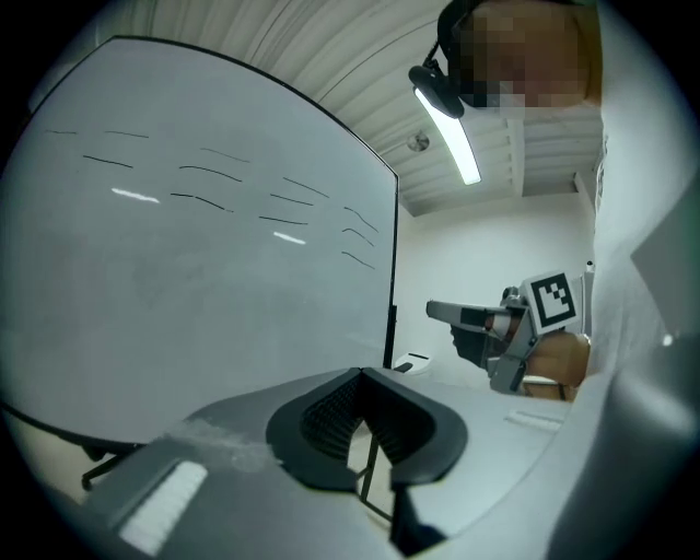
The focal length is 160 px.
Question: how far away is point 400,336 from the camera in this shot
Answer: Around 2.21 m.

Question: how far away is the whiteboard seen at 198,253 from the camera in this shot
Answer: Around 0.16 m.

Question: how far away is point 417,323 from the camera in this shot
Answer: Around 2.09 m.

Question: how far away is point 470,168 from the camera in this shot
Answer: Around 1.12 m.

